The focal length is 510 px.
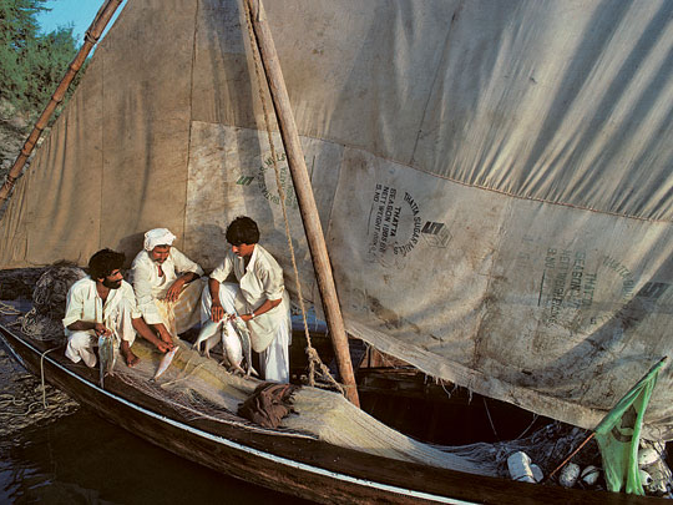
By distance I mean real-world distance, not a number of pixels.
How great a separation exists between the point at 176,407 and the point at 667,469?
125 inches

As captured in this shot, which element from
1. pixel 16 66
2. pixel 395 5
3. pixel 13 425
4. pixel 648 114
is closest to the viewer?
pixel 648 114

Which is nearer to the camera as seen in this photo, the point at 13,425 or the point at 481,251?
the point at 481,251

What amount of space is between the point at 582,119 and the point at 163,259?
10.5ft

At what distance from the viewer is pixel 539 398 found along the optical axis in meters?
3.20

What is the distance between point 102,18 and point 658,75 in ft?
12.9

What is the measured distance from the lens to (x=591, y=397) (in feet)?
10.0

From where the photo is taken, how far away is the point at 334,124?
3641 millimetres

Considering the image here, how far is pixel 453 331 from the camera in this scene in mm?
3375

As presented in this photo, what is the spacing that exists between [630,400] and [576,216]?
106 cm

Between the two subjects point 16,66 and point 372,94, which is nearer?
point 372,94

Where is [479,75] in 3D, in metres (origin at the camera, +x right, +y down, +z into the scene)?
(0.89, -1.11, 3.19)

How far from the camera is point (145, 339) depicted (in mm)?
4436

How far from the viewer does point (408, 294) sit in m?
3.45

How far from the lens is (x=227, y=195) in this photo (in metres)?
4.00

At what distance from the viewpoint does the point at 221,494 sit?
147 inches

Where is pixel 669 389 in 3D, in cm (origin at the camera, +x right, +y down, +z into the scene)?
(185, 76, 284)

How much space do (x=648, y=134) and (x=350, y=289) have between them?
6.77ft

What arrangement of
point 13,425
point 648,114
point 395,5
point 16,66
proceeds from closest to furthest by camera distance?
point 648,114
point 395,5
point 13,425
point 16,66

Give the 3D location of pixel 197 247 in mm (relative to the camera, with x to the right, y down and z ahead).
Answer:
(-1168, -42, 4241)

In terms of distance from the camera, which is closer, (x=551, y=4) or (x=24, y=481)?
(x=551, y=4)

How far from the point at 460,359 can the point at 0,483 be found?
3.51m

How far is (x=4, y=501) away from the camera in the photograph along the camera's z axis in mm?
3605
